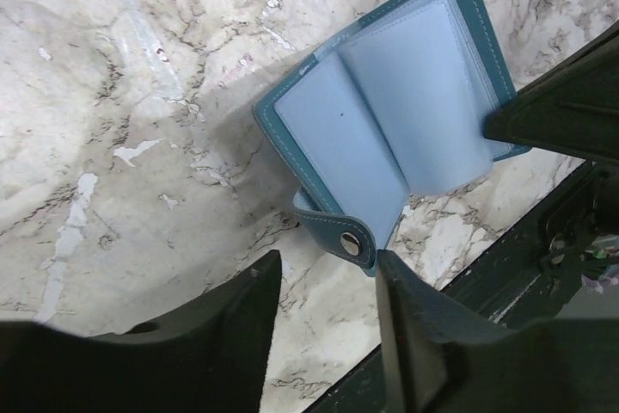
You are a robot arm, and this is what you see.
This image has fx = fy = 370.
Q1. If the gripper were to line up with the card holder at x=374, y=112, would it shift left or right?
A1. right

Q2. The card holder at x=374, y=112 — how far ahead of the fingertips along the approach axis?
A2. about 8cm

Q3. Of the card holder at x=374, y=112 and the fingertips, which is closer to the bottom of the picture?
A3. the fingertips

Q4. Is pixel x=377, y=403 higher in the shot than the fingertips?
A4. no

